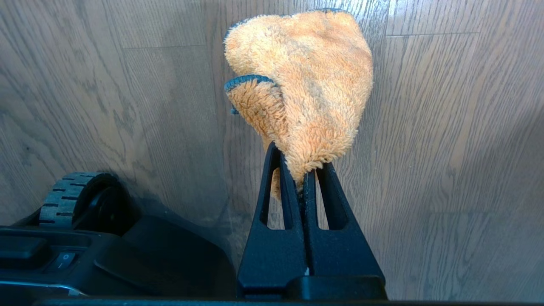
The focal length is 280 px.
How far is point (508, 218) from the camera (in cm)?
50.5
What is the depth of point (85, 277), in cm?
30.5
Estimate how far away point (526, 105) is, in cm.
40.3
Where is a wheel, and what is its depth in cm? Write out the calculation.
Position in the image: (87, 199)
Opposite edges: (46, 196), (130, 205)
Apparent size = √((130 - 46)² + (205 - 196)²) = 84 px
True size ≈ 13.5 cm
Depth = focal length · true size / apparent size = 280 · 13.5 / 84 = 45.0 cm
